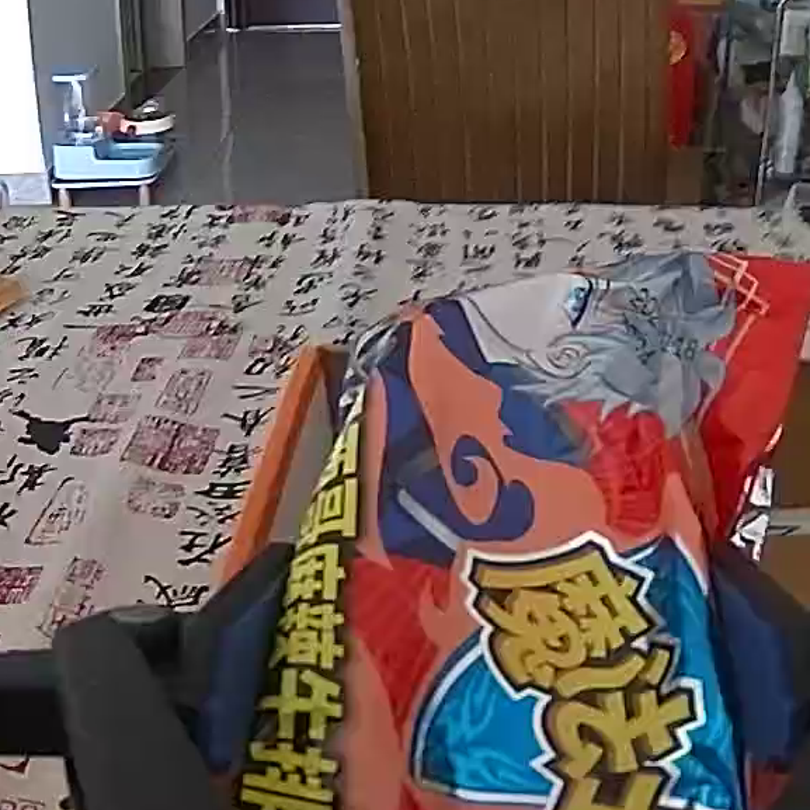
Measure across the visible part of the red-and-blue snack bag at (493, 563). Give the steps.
Real size ≈ 5.2 cm
Opposite edges: (298, 538), (710, 591)
Size in the image = √((710 − 298)² + (591 − 538)²) = 415 px
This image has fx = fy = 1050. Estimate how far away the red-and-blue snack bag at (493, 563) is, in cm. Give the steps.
Depth = focal length × real size ÷ size in the image = 1050 × 5.2 ÷ 415 = 13.2 cm
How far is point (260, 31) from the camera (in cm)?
438.7
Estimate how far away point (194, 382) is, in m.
0.45
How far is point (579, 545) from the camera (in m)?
0.13
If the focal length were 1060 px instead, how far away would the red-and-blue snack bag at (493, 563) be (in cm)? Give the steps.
Depth = focal length × real size ÷ size in the image = 1060 × 5.2 ÷ 415 = 13.3 cm
